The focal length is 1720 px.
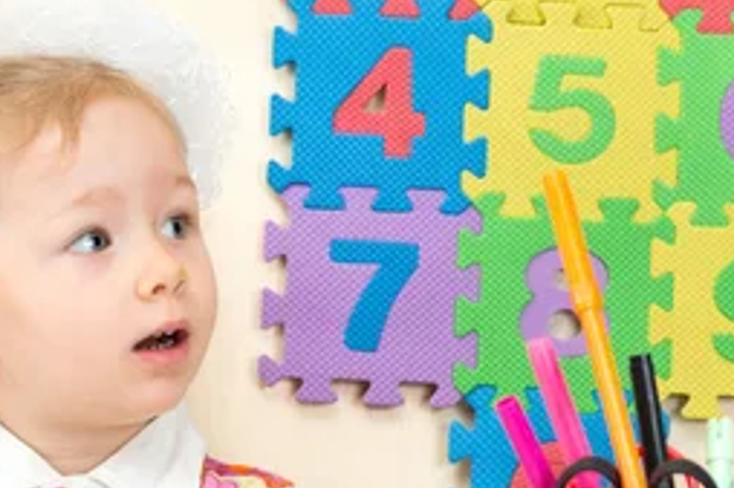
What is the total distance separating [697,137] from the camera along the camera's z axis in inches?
48.2

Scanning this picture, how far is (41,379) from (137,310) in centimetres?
8

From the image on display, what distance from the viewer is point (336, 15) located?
121cm

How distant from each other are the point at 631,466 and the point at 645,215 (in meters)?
0.46

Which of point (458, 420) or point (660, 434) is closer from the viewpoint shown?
point (660, 434)

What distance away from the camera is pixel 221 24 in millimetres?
1225

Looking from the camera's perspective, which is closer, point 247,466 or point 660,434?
point 660,434

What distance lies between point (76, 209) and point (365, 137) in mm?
247

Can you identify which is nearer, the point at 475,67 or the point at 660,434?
the point at 660,434

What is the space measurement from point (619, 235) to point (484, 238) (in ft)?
0.32

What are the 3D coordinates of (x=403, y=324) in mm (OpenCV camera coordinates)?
(25, 57, 1199)

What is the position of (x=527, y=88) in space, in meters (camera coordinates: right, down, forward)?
(0.11, -0.11, 1.22)

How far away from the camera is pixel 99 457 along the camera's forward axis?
43.6 inches

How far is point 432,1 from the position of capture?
3.98 ft

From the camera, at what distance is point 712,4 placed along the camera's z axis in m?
1.23

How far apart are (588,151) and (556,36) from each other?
0.28 feet

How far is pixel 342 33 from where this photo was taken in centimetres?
121

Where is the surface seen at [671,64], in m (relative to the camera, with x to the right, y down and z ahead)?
(0.22, -0.13, 1.22)

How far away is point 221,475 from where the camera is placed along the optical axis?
1.13m

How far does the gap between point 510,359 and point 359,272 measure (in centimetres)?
12

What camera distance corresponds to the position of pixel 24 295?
3.40ft
